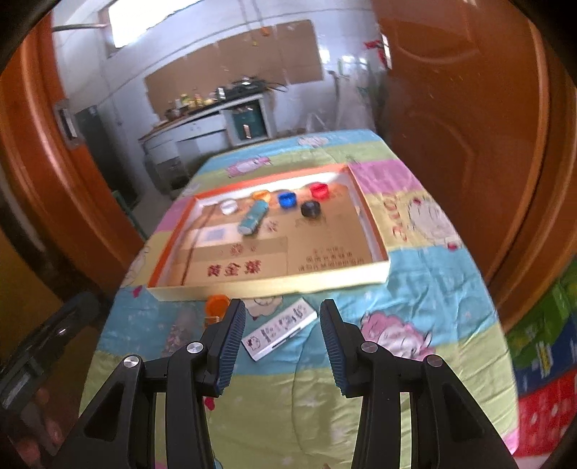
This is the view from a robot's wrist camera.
Operator: What is the depth value of the spot at pixel (226, 127), in inches? Just the number.
Robot: 61.0
Operator: If I'm looking through this camera, how far away is the spot at pixel (297, 377), in inches? Just the number.
Robot: 6.9
Operator: Estimate depth: the spot at pixel (144, 114). (Unit: inches) Just the number.
Robot: 71.5
